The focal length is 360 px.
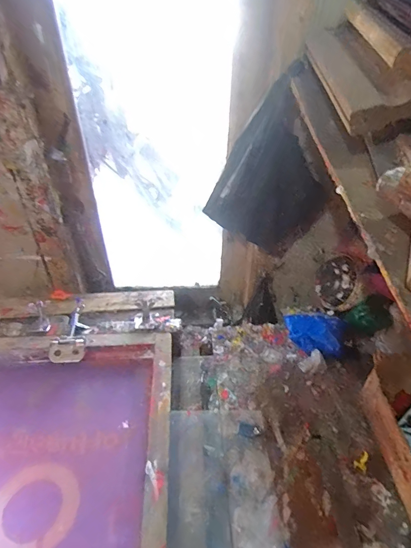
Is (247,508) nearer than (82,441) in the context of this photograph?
Yes

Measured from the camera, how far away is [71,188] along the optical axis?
742 mm

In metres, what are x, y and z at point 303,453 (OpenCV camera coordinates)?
(0.155, 0.285, 0.549)

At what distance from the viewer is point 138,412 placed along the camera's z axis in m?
0.596

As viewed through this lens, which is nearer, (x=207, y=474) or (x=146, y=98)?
(x=207, y=474)

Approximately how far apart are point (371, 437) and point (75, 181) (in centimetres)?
72.4

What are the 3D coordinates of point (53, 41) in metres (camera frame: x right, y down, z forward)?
(-0.245, -0.374, 0.602)

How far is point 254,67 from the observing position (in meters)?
0.623

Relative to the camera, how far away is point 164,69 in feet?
2.931

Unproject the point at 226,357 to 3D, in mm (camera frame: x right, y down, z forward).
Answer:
(42, 165, 695)

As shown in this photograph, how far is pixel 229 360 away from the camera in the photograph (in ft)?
2.261

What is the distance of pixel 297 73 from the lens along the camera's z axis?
1.793ft

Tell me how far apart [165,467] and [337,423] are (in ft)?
0.975

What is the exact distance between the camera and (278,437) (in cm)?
57.1

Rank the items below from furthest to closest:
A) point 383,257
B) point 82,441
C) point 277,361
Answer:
point 277,361
point 82,441
point 383,257

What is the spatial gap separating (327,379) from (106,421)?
1.320ft

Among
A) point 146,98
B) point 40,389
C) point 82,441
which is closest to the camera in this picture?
point 82,441

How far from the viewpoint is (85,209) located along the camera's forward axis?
788 millimetres

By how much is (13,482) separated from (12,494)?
15 millimetres

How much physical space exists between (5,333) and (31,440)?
214 mm

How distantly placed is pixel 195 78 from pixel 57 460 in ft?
3.086

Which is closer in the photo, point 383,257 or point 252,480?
point 383,257

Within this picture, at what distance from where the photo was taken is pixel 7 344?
66.6 centimetres
